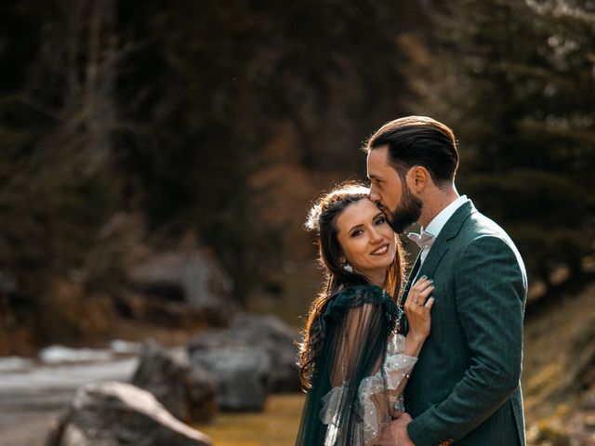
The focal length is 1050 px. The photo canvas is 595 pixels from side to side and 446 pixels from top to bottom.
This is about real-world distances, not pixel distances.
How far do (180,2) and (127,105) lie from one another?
346 cm

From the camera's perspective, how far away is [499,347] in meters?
3.03

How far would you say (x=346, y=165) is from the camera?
50.5 metres

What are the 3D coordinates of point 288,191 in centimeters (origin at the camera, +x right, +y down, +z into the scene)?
(-41, -143, 4816)

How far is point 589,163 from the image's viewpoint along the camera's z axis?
49.5ft

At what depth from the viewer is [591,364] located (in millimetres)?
9742

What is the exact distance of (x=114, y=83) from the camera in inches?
1134

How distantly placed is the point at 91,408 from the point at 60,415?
550mm

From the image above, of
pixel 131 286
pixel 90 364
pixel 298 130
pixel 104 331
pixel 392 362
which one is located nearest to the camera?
pixel 392 362

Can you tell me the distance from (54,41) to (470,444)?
71.5 ft

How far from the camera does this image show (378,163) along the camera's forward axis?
3357mm

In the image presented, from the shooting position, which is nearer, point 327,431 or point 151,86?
point 327,431

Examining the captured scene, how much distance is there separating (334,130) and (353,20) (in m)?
15.6

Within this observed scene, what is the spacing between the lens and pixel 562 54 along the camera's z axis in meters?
11.2

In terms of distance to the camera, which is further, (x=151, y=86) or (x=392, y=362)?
(x=151, y=86)

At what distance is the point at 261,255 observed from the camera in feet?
110

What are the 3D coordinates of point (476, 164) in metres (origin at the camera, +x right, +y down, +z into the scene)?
(2.69, -0.87, 15.75)

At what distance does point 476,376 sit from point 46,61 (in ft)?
71.4

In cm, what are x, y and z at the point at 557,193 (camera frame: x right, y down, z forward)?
(369, -42, 1490)

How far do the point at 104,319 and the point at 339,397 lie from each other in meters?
20.6

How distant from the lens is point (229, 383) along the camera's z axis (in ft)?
44.3

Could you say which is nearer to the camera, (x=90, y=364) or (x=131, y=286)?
(x=90, y=364)

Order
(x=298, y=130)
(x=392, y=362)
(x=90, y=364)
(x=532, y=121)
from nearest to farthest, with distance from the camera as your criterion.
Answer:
(x=392, y=362), (x=532, y=121), (x=90, y=364), (x=298, y=130)
